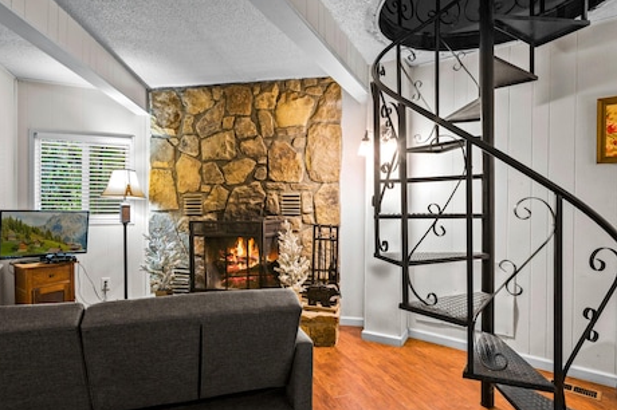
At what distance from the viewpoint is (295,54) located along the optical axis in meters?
3.47

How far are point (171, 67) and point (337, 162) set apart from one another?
191 centimetres

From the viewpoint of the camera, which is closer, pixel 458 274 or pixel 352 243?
pixel 458 274

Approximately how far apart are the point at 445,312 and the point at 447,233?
1599 millimetres

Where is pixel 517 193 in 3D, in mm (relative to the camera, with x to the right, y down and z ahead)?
(1599, -86, 3008)

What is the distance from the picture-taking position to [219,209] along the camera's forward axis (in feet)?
14.3

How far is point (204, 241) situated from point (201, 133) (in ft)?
4.12

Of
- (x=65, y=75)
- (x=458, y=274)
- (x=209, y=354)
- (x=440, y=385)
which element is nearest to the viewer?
(x=209, y=354)

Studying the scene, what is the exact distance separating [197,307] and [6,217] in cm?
315

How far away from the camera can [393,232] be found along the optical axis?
11.1 ft

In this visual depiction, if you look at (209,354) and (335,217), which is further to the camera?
(335,217)

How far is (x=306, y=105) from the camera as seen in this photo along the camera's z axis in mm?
4138

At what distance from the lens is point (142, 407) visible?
5.23 feet

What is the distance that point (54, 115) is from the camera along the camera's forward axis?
4083mm

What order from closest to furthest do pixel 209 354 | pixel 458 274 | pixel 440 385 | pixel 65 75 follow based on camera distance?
pixel 209 354
pixel 440 385
pixel 458 274
pixel 65 75

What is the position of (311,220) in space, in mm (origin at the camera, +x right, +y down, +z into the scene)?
(30, 166, 4095)

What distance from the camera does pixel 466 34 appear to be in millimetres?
2981

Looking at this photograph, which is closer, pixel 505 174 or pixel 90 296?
pixel 505 174

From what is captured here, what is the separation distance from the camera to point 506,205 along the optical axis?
10.1 feet

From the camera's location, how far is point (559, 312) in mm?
1672

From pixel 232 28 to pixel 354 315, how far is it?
2.87m

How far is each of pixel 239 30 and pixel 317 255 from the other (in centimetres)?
227

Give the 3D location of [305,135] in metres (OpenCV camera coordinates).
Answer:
(-0.04, -0.74, 4.14)
